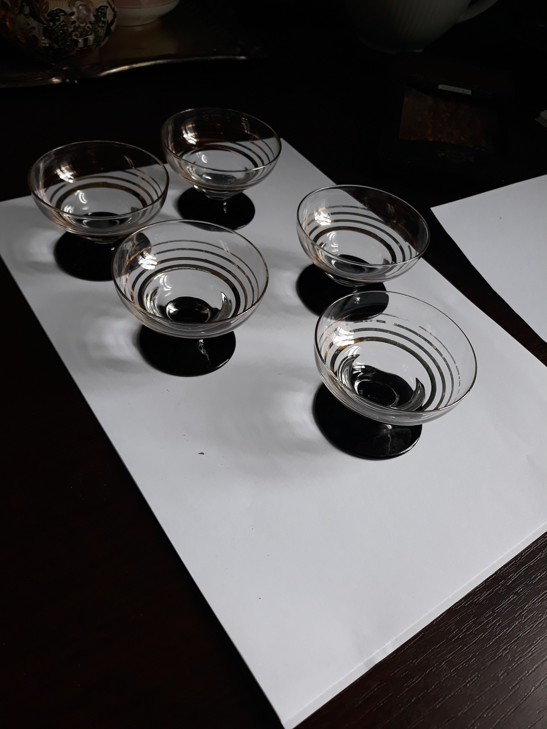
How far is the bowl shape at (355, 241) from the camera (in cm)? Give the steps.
Opposite edges: (297, 235), (429, 235)
Real span ~ 9.4 cm
Span in the image = 429 - 297 = 132 px
Focal length ~ 570 px
Depth = focal length * real span / span in the image = 570 * 9.4 / 132 = 40.6 cm
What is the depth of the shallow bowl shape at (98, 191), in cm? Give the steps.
Opposite edges: (28, 182), (169, 182)
Real span ~ 9.9 cm
Span in the image = 169 - 28 = 141 px
Depth = focal length * real span / span in the image = 570 * 9.9 / 141 = 40.0 cm
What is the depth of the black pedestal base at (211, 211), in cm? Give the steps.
Opposite edges: (177, 204), (255, 212)
Real span ~ 6.6 cm
Span in the image = sqrt((255 - 177)**2 + (212 - 204)**2) = 78 px
Depth = focal length * real span / span in the image = 570 * 6.6 / 78 = 48.2 cm
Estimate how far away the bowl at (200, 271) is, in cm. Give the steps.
Opposite edges: (113, 278), (268, 278)
Real span ~ 9.6 cm
Span in the image = 268 - 113 = 155 px
Depth = focal length * real span / span in the image = 570 * 9.6 / 155 = 35.3 cm
